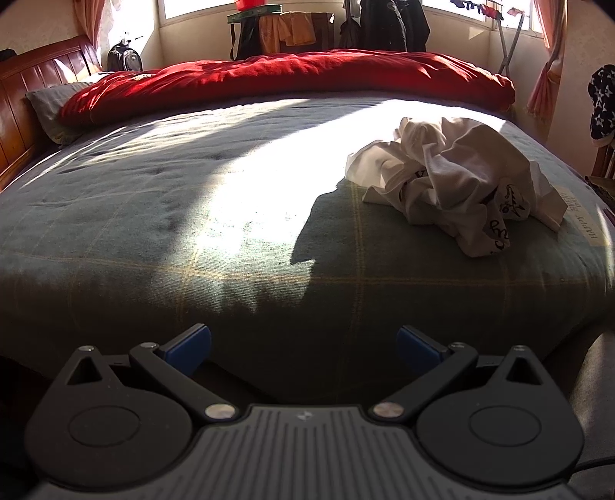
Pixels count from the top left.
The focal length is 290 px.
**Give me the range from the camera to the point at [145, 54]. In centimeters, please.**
164.2cm

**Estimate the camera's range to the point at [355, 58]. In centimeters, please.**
73.2cm

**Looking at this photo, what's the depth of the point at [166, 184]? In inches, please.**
14.8in

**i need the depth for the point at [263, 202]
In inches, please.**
12.6in

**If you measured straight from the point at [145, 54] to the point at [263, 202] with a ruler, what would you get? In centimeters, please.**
245.8cm

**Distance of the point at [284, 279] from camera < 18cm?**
no

